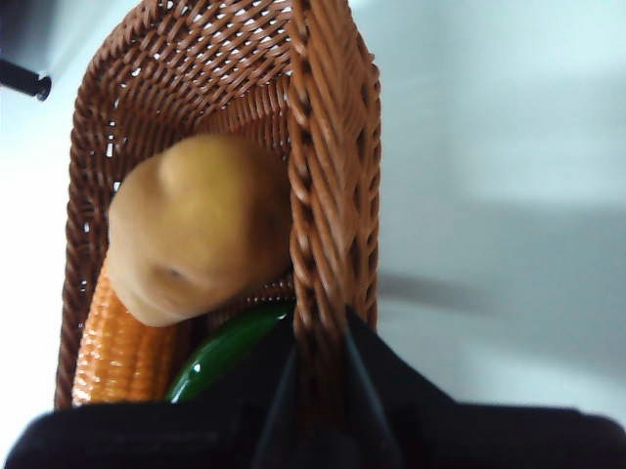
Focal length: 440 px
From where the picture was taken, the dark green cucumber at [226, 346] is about 17.9cm away.
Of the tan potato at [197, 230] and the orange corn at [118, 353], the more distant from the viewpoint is the orange corn.
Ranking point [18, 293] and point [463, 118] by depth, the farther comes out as point [18, 293].
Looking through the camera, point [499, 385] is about 20.0cm away.
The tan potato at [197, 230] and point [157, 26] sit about 11.6cm from each other.
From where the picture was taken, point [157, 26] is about 21.4cm away.
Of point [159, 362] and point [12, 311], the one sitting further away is point [12, 311].
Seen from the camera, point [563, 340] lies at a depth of 18.9cm.
